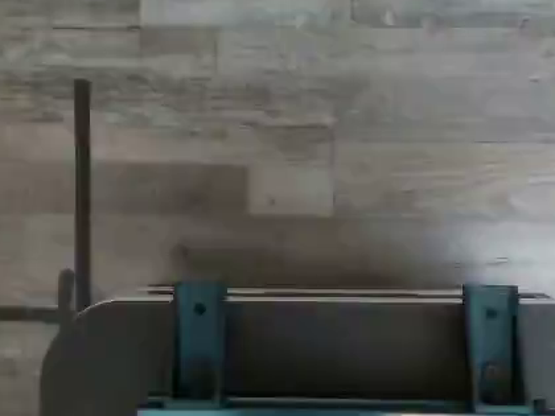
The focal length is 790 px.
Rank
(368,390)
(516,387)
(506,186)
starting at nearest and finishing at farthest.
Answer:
(516,387)
(368,390)
(506,186)

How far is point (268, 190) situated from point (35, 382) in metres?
0.374

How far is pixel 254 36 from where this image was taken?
990 mm

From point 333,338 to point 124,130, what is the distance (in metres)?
0.451

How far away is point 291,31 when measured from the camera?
989 mm

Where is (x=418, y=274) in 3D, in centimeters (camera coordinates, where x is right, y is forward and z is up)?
(17.4, 98.3, -8.1)

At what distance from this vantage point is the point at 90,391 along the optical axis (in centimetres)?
68.1

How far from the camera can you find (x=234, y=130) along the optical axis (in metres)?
0.991

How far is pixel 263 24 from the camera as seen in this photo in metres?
0.990

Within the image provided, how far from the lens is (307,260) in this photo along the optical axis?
0.989 m

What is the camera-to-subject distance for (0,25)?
0.998 meters

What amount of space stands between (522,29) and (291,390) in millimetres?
565

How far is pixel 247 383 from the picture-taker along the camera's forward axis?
2.213 ft

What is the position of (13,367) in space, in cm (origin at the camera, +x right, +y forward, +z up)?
(-32.7, 100.4, -19.8)

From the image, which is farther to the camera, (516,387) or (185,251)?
(185,251)

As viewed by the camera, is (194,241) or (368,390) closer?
(368,390)

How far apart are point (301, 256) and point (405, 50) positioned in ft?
0.941

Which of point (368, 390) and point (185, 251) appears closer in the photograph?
point (368, 390)

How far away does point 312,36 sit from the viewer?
0.988 meters

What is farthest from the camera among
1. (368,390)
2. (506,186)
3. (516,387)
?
(506,186)

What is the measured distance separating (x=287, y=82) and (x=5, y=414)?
538 millimetres

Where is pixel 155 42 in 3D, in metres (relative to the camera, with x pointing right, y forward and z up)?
(-0.153, 0.993, 0.207)

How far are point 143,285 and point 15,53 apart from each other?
33.2cm
